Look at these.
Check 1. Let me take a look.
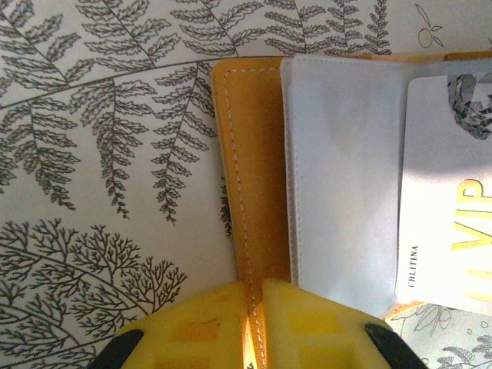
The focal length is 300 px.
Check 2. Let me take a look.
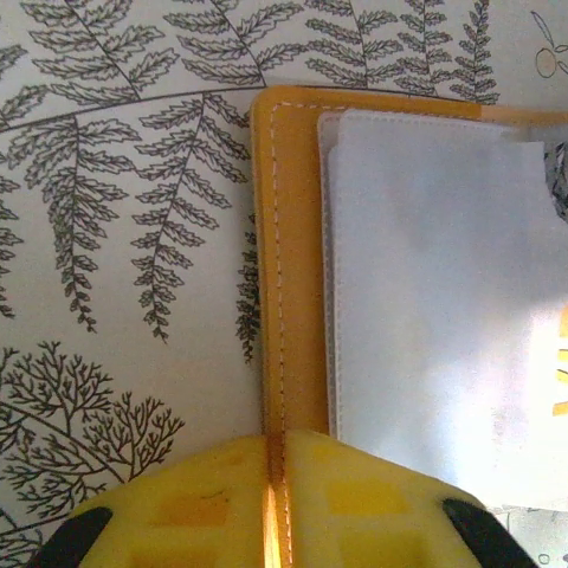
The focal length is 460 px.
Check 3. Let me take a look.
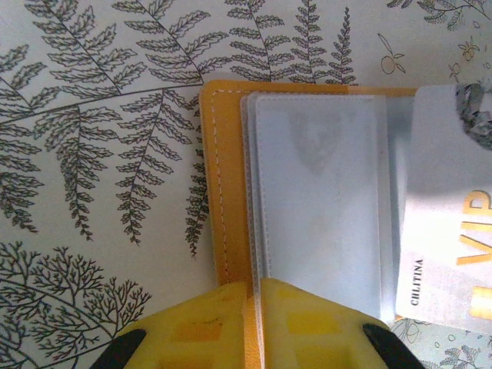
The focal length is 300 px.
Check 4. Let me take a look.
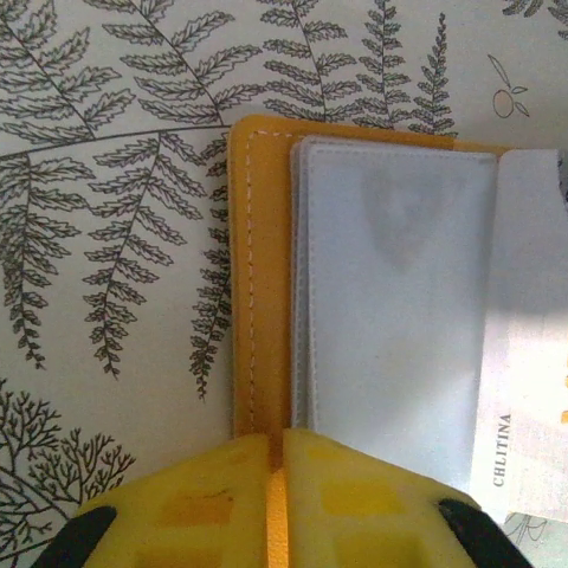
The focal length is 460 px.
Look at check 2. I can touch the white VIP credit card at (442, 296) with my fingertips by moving 4 cm to the right, 3 cm up and 2 cm forward.
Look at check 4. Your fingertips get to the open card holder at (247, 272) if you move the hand 1 cm to the left, 3 cm up and 1 cm forward.
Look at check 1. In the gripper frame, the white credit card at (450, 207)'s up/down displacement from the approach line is 2 cm up.
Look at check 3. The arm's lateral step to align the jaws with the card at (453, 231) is 7 cm to the right.
